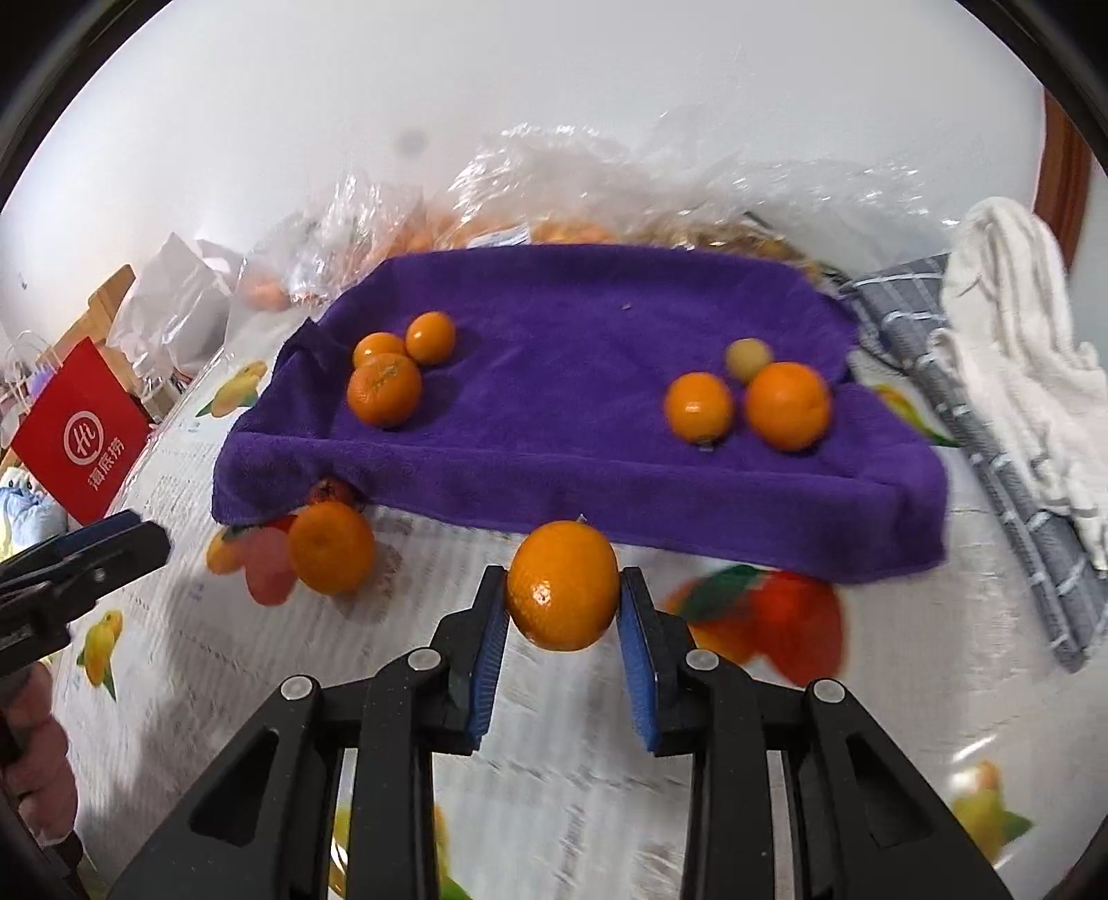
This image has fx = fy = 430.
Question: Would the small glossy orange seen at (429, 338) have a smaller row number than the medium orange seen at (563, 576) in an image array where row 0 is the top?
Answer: yes

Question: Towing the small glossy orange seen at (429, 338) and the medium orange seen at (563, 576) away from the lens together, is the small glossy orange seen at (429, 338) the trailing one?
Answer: no

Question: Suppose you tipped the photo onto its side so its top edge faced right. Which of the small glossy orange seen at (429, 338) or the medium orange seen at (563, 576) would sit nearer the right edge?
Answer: the small glossy orange

